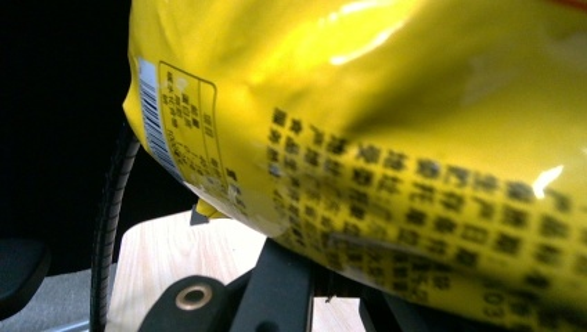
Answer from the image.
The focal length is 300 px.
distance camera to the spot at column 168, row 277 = 271 mm
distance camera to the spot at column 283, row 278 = 66 mm
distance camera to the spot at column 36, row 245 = 257 mm
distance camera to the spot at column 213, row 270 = 276 mm
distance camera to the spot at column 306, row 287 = 64 mm
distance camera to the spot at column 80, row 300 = 1081 mm
